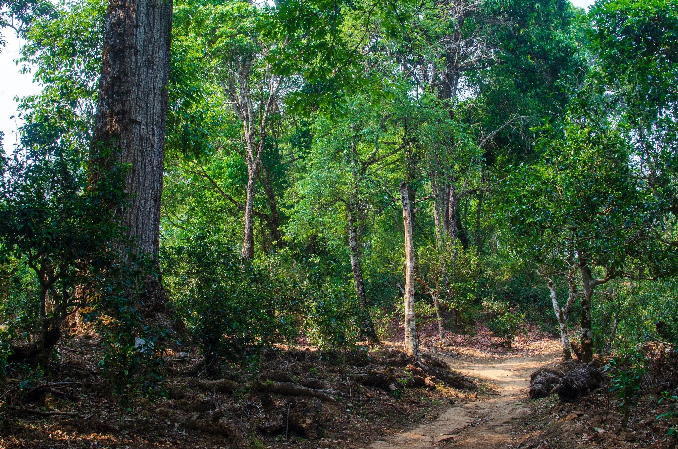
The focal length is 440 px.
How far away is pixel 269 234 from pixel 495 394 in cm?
1686

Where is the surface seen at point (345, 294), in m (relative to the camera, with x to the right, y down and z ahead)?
(0.13, 1.39, 8.85)

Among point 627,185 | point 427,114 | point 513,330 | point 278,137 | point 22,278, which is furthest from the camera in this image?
point 278,137

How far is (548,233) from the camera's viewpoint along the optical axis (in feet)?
22.0

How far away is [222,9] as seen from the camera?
17.3 m

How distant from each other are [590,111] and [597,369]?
13.0 feet

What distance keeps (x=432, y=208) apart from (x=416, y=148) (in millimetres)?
19388

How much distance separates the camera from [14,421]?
11.9 ft

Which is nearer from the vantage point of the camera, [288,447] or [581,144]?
[288,447]

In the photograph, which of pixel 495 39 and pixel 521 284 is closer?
pixel 495 39

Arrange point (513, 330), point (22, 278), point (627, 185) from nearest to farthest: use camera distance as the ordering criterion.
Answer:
point (22, 278) < point (627, 185) < point (513, 330)

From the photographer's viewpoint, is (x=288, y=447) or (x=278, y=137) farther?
(x=278, y=137)

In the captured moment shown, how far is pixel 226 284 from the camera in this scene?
611 centimetres

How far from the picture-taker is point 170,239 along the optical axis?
19078 mm

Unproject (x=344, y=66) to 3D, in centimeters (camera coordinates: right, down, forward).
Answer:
(9, -228, 640)

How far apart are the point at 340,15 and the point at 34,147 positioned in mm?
4606

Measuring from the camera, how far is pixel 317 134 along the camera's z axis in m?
15.3

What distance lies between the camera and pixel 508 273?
21.4m

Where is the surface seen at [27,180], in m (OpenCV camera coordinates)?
(-2.54, -0.35, 3.61)

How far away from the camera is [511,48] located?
1911 cm

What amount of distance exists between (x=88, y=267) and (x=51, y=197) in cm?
66

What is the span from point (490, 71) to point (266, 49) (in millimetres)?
10190

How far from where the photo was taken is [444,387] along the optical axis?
979 centimetres
